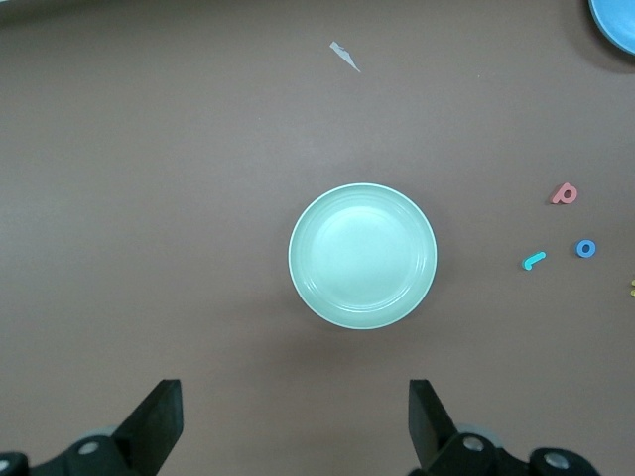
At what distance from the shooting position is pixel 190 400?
1.863 feet

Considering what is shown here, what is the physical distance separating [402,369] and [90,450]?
19.77 inches

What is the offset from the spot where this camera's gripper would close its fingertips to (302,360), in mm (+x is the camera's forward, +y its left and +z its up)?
(392, 16, -109)

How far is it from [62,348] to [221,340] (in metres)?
0.242

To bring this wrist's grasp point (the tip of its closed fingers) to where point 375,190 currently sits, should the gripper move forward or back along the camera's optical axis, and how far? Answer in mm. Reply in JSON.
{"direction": "forward", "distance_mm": 346}

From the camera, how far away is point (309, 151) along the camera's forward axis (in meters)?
0.529

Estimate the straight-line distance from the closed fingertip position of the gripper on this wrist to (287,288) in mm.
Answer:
385

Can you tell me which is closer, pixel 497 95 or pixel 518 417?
pixel 497 95

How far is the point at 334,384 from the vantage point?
1.831 feet

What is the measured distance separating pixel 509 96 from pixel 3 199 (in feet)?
2.378

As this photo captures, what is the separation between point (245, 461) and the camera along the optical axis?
0.574 m

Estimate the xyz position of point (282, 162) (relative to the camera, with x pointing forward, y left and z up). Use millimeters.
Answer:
(532, 53, 111)

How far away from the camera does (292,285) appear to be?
54.7 cm

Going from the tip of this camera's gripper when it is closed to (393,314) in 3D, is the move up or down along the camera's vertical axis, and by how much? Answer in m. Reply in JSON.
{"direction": "down", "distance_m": 0.037}

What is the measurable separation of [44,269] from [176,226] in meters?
0.209

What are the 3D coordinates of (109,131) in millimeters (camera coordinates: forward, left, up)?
(535, 296, 156)

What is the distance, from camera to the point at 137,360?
0.565 metres

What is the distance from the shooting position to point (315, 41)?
0.515m

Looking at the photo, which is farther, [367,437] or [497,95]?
[367,437]

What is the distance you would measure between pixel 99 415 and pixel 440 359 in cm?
51.4

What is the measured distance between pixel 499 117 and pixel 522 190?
10.5 cm

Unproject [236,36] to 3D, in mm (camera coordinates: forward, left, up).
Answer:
(518, 114, 280)

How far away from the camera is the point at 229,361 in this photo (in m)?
0.560

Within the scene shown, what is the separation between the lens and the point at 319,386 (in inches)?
22.01
